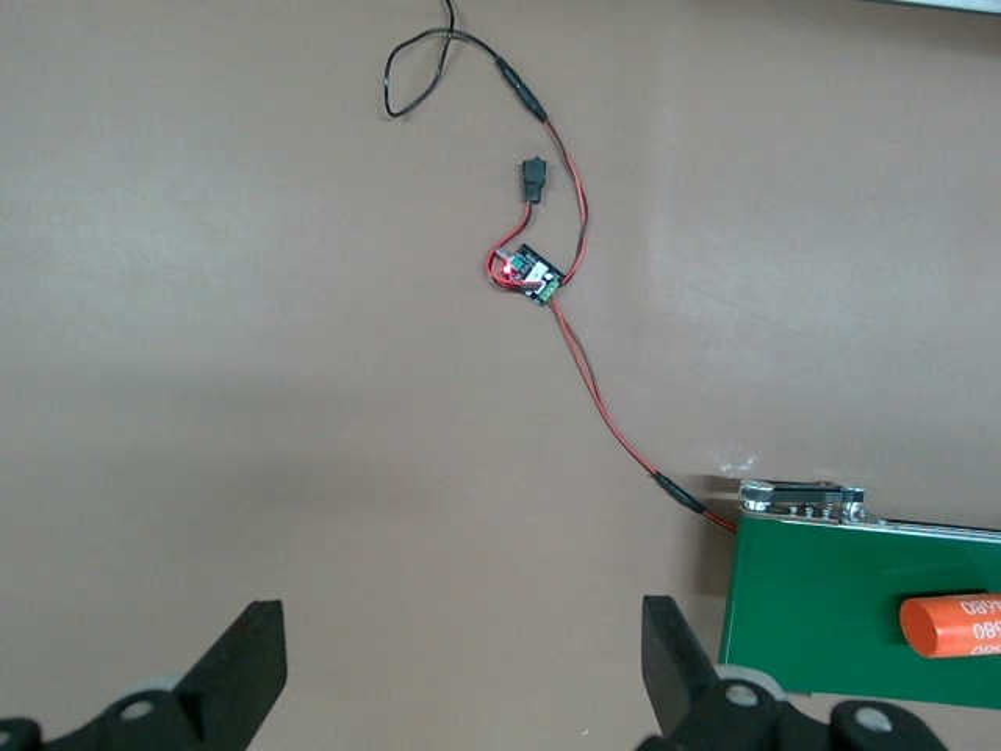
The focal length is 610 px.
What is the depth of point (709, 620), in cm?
58.6
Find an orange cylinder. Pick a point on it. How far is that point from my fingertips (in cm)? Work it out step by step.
Where the fingertips would meet: at (467, 611), depth ≈ 16.4 cm
Orange cylinder: at (961, 625), depth ≈ 48.1 cm
Ahead = object depth − fingertip depth = 48.1 − 16.4 = 31.7 cm
Right of the fingertips ≈ 37.5 cm
Down from the fingertips ≈ 13.2 cm
Total distance = √(ahead² + right² + down²) = √(31.7² + 37.5² + 13.2²) = 50.8 cm
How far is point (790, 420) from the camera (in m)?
0.569
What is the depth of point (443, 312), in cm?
55.6
